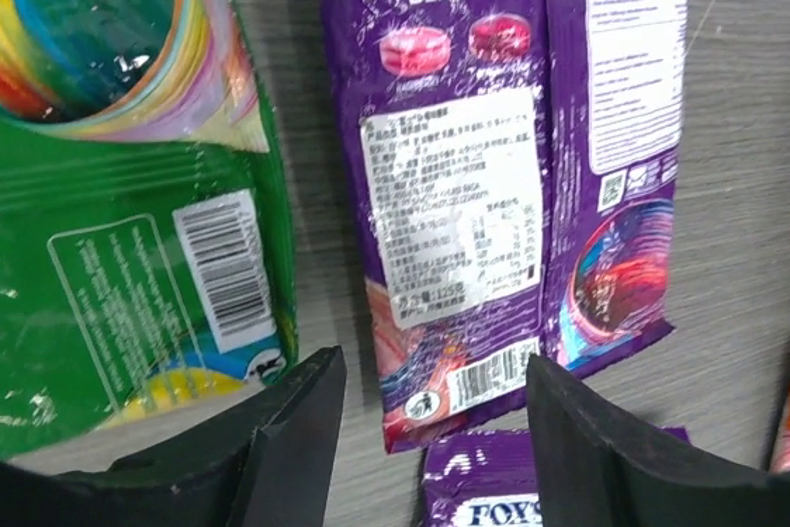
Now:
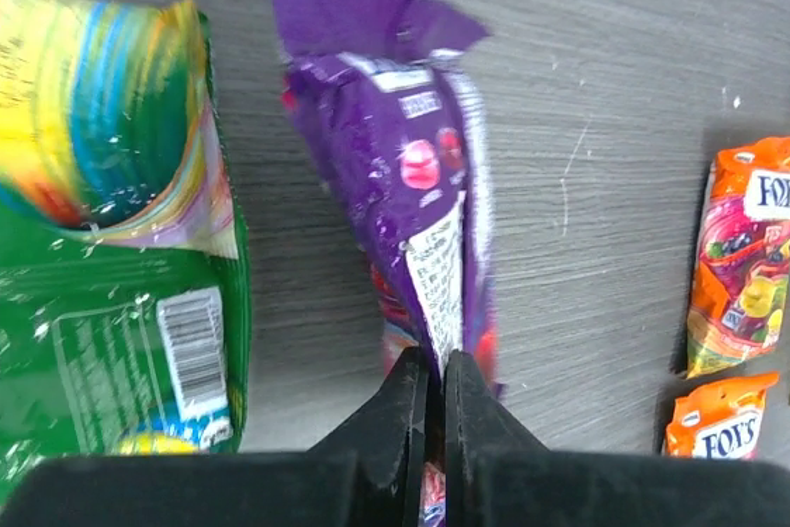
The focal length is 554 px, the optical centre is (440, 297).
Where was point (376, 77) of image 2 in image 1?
out of view
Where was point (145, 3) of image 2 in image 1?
out of view
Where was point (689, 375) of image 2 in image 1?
out of view
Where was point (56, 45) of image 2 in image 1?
out of view
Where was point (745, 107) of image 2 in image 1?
out of view
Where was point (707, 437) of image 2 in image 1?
out of view
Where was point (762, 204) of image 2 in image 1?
out of view
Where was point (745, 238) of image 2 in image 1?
out of view
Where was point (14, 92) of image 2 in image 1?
out of view
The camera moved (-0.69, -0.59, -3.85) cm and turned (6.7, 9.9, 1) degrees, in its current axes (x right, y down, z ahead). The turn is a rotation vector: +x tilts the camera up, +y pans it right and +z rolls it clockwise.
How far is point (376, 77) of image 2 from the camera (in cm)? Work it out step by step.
Same point in image 1: out of view, so can't triangulate
Depth ≈ 12.0 cm
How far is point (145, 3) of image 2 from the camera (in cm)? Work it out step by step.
Same point in image 1: out of view, so can't triangulate
Depth ≈ 15.6 cm
